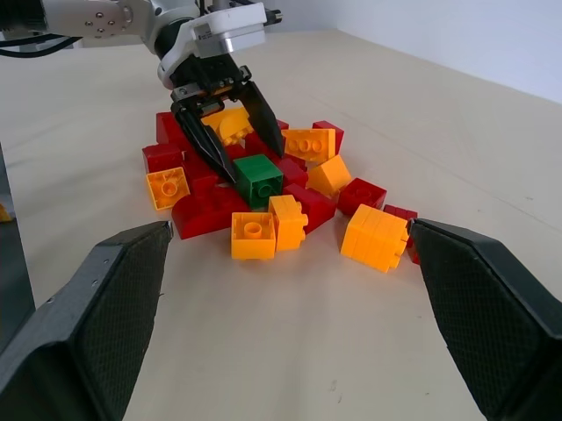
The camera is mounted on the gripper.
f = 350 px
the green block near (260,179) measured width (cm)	4
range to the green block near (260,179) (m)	0.28
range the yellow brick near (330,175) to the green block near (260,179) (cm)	7
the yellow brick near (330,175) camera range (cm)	31
